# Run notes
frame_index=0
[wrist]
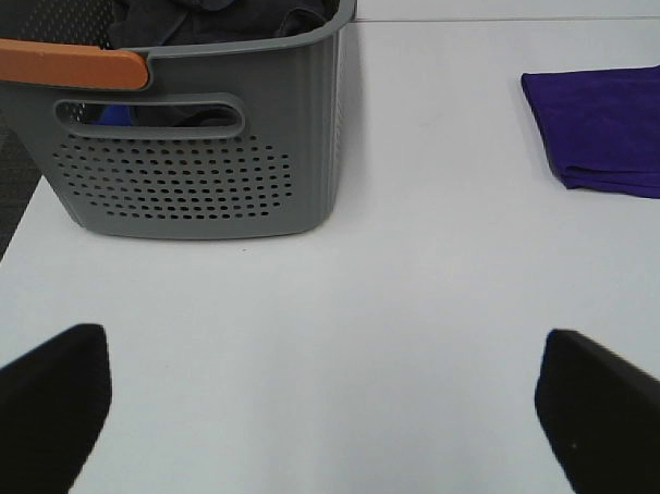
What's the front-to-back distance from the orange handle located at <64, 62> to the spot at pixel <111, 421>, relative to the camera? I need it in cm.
6.6 centimeters
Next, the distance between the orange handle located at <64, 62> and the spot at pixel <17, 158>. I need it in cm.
165.5 centimeters
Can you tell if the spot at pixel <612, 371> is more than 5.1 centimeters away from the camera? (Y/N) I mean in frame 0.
Y
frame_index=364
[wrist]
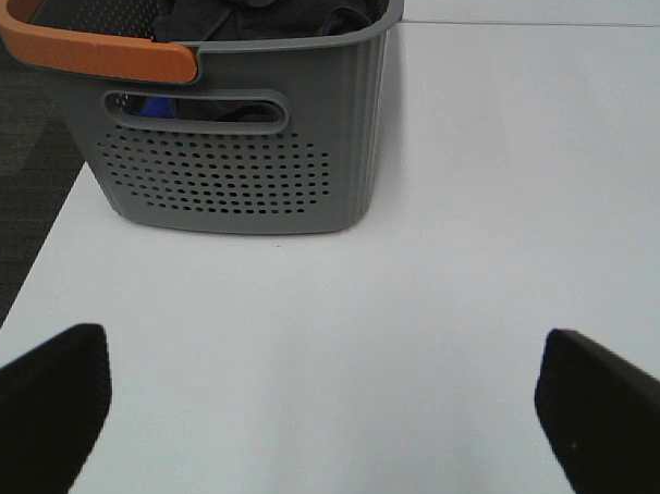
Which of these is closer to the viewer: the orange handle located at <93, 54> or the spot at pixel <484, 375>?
the orange handle located at <93, 54>
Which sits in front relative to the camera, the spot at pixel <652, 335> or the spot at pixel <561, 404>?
the spot at pixel <561, 404>
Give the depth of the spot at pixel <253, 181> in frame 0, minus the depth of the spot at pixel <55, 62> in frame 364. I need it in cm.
7.4 centimeters
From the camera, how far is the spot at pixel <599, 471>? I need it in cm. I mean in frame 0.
10.0 centimeters
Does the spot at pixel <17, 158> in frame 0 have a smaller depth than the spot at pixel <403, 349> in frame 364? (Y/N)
N
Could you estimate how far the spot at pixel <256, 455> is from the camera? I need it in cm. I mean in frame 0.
35.7 centimeters
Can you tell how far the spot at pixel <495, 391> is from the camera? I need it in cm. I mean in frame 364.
37.7 centimeters
